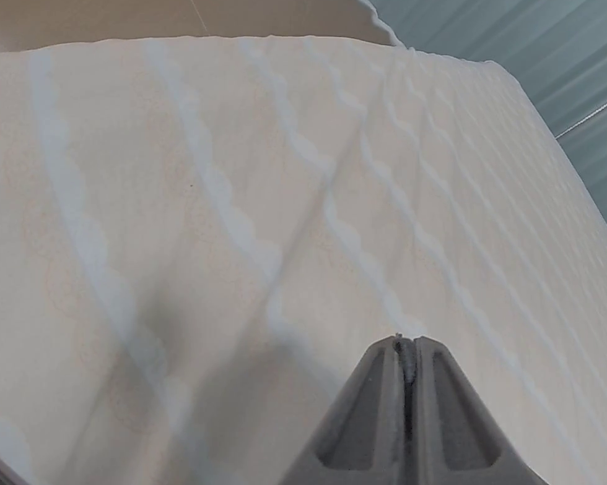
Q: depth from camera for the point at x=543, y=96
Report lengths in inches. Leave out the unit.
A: 40.0
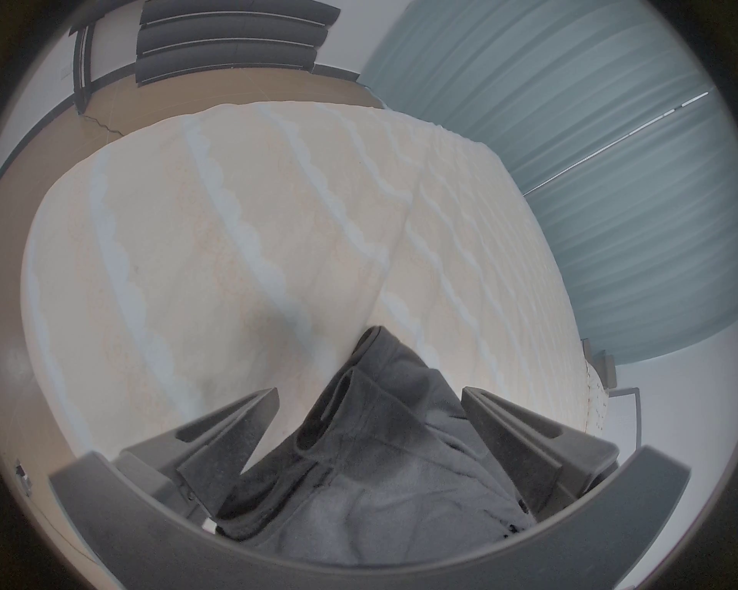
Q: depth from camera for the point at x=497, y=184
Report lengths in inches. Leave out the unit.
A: 20.7
